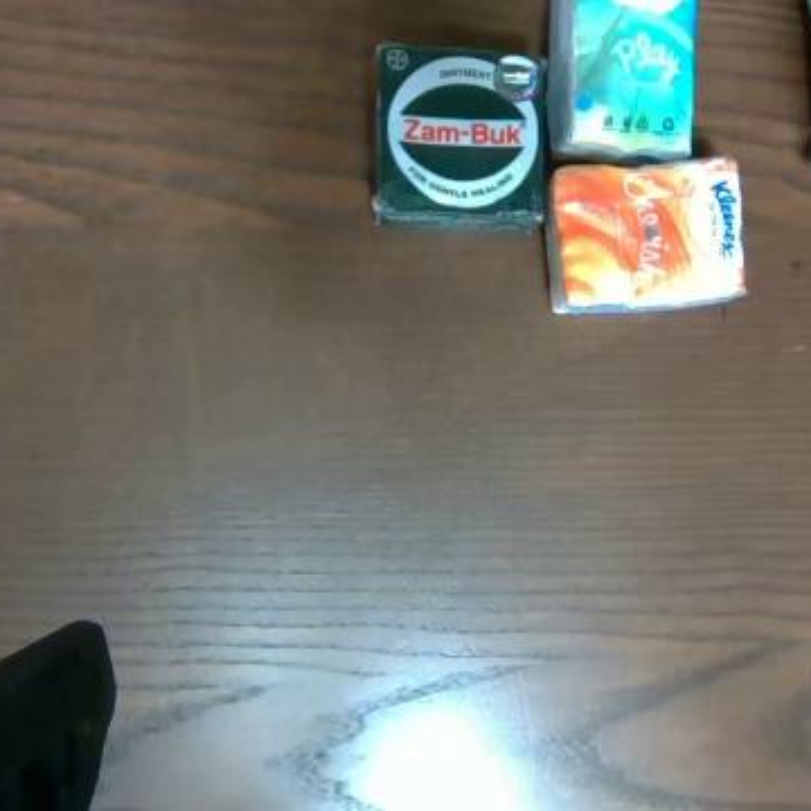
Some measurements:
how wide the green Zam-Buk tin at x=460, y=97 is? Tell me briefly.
Looks like 6.2 cm.
